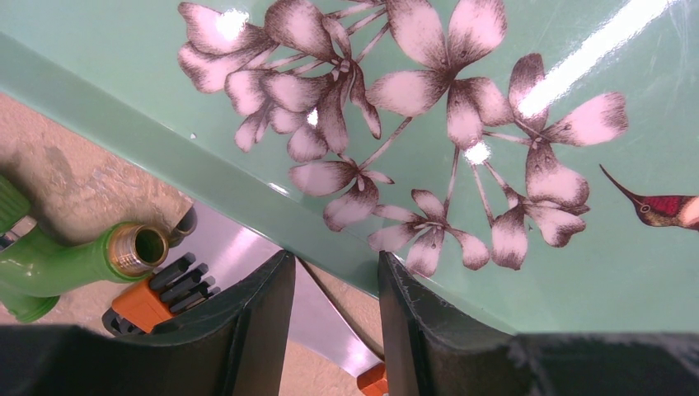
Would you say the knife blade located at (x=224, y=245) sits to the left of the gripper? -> yes
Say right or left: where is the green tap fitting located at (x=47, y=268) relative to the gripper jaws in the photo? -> left
